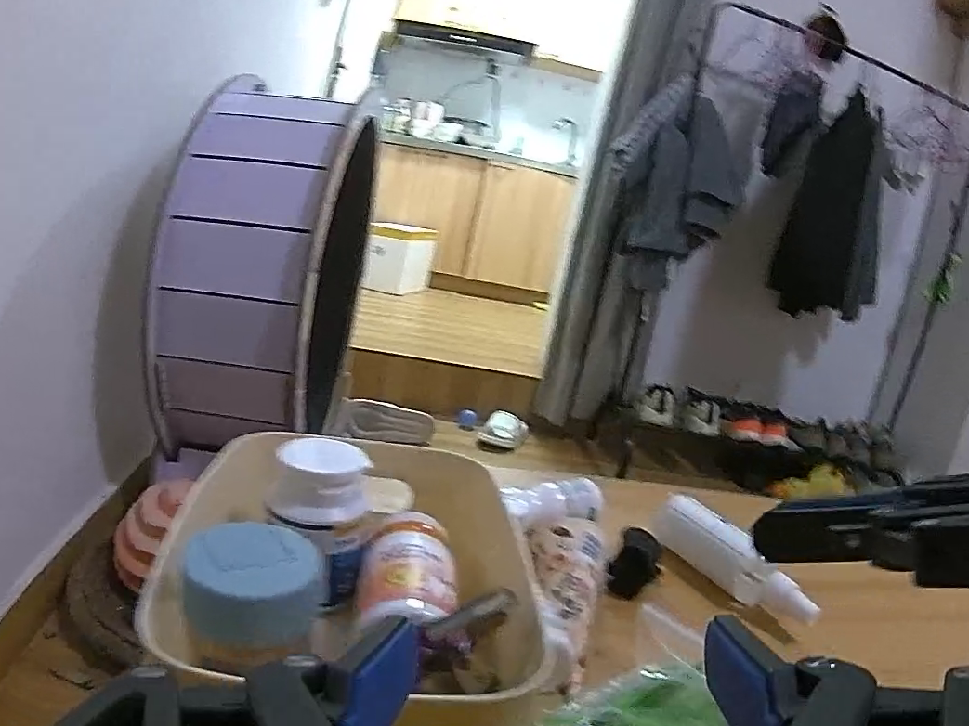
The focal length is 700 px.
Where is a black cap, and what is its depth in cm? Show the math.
Location: (635, 560)
Opposite edges: (620, 598), (650, 533)
Size in the image = √((650 - 620)² + (598 - 533)²) = 72 px
Physical size ≈ 4.3 cm
Distance = focal length × physical size / size in the image = 700 × 4.3 / 72 = 41.8 cm
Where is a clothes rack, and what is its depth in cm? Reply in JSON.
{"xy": [896, 75], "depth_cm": 179.7}
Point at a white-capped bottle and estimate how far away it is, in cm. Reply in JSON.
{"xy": [320, 486], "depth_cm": 29.8}
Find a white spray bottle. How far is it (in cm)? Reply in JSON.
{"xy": [728, 555], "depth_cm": 42.8}
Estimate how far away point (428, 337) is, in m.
2.492
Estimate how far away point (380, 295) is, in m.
3.005
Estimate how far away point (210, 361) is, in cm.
100.7
